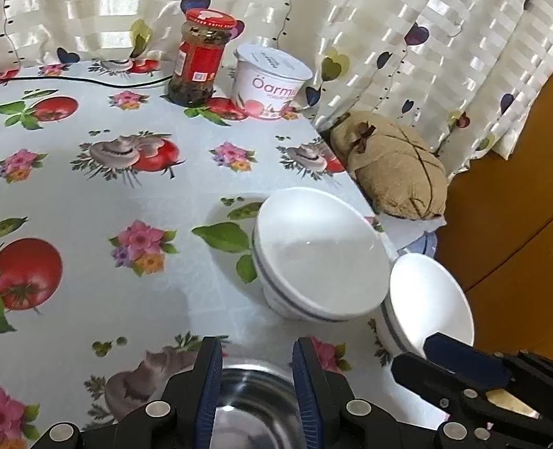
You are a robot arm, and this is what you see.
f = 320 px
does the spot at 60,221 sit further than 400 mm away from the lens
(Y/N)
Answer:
N
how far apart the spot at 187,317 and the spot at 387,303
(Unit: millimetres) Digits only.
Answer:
154
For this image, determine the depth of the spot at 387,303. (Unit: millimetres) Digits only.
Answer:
235
